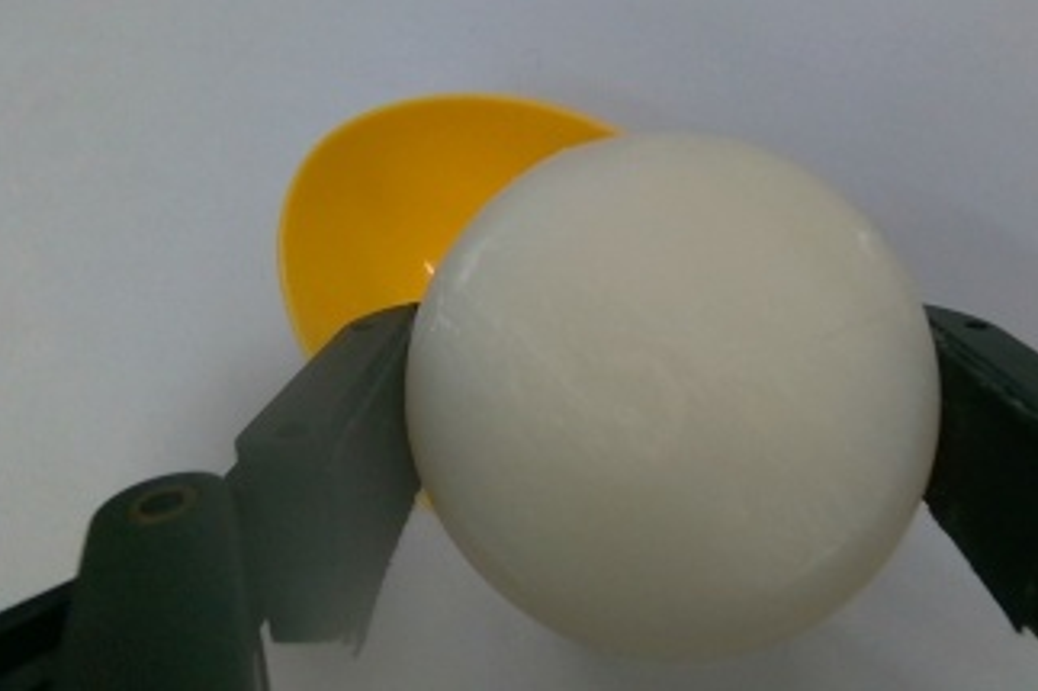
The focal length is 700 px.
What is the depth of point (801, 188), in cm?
8.2
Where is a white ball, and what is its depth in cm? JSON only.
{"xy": [673, 364], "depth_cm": 7.4}
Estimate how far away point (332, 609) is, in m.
0.069
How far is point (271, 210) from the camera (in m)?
0.203
